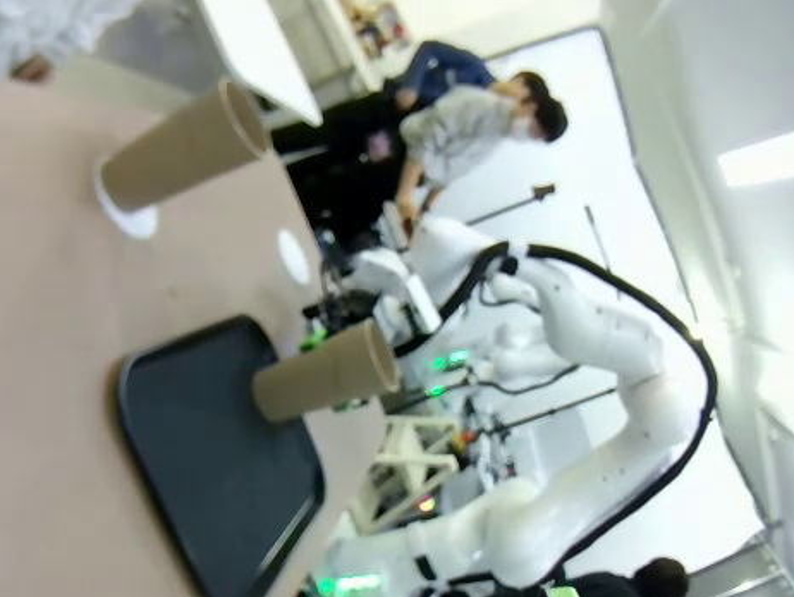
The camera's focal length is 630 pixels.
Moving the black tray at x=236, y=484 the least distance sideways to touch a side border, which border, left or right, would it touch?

Left.

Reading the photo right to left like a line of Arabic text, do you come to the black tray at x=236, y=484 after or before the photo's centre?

After.

